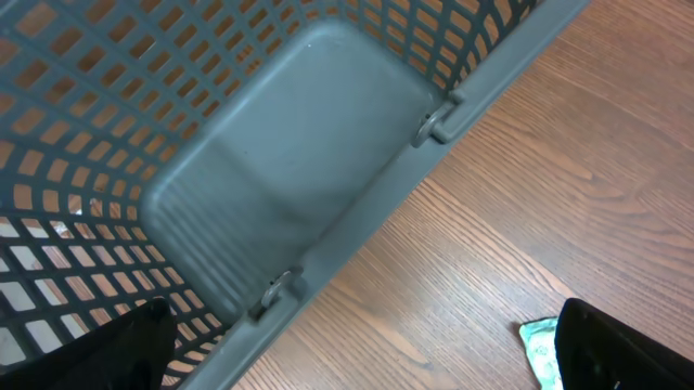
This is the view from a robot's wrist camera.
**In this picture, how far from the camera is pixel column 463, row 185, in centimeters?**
42.0 centimeters

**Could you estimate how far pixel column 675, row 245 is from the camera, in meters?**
0.378 meters

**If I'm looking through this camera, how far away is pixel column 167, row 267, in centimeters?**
41.0 centimeters

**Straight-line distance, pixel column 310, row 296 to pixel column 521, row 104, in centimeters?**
39.7 centimeters

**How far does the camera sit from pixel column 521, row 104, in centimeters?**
43.1 centimeters

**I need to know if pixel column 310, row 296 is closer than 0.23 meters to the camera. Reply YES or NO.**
YES

